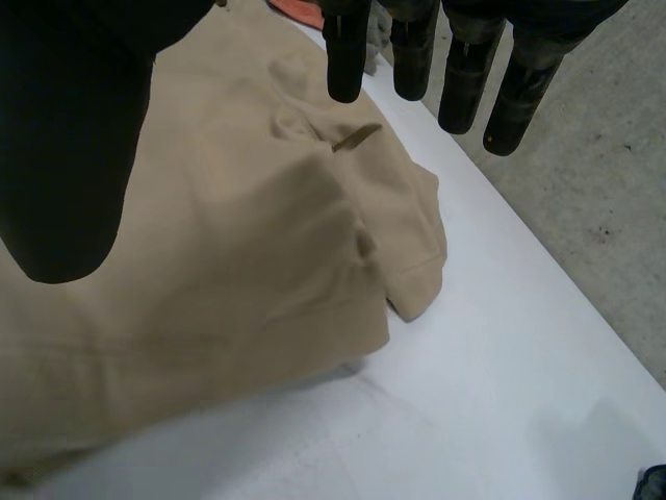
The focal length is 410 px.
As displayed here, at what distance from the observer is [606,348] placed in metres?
0.503

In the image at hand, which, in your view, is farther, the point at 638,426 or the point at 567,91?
the point at 567,91

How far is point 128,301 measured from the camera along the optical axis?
179 millimetres

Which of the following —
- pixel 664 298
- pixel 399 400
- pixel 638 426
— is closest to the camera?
pixel 399 400

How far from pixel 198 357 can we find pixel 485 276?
0.318 metres

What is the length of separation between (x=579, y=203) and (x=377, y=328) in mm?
487

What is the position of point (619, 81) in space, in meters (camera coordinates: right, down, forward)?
(0.395, -0.224, 0.552)

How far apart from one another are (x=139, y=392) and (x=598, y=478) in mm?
336

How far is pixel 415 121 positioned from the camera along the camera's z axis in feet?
2.105

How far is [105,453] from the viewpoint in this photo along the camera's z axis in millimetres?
143

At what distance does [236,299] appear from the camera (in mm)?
213

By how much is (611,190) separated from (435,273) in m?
0.396

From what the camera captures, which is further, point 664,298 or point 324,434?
point 664,298

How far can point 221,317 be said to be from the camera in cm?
20.3

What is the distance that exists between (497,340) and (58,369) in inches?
12.46

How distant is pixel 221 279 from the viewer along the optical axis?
8.39 inches

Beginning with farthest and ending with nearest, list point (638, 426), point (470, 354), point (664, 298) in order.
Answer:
point (664, 298)
point (638, 426)
point (470, 354)

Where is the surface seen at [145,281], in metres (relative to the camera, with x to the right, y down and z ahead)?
(-0.085, 0.016, 0.189)

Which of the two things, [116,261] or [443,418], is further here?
[443,418]

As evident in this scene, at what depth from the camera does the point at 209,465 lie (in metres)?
0.159

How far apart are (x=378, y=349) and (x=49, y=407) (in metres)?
0.170

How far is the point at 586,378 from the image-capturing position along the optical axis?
40.7 centimetres

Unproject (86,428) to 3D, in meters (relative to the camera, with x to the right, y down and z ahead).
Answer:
(-0.087, 0.065, 0.145)
